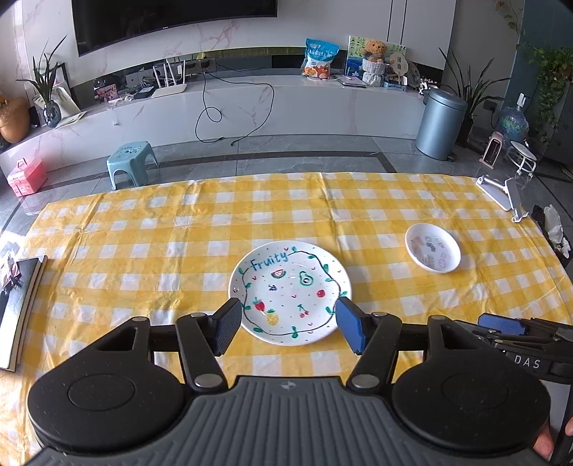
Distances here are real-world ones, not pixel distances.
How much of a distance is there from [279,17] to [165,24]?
2.114 ft

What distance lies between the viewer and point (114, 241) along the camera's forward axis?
375mm

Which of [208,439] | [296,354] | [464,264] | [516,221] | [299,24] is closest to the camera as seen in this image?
[208,439]

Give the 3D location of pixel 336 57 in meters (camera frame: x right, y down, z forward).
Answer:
(0.303, -1.126, 1.358)

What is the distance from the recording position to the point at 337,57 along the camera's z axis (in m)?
1.354

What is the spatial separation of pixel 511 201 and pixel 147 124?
164.6 cm

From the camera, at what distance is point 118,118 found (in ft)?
3.947

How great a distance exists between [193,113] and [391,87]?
3.864ft

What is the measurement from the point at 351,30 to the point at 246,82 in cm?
73.2

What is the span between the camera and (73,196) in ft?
3.642

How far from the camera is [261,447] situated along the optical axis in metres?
0.039

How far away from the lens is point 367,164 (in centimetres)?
130.0

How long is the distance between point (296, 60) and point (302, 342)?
1.660 m

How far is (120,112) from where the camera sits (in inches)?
46.51

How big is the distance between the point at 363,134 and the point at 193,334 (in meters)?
1.656

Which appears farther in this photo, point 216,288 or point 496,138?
point 496,138

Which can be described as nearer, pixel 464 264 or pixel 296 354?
pixel 296 354

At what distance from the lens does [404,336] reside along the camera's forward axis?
0.090 meters

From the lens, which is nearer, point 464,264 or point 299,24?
point 464,264

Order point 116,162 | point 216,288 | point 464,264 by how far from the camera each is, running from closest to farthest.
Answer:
point 216,288 → point 464,264 → point 116,162

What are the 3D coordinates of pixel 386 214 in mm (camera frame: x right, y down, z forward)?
(168, -43, 430)

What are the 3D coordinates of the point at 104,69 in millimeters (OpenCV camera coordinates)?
(-1166, -1086, 1141)

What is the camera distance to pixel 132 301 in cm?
30.6
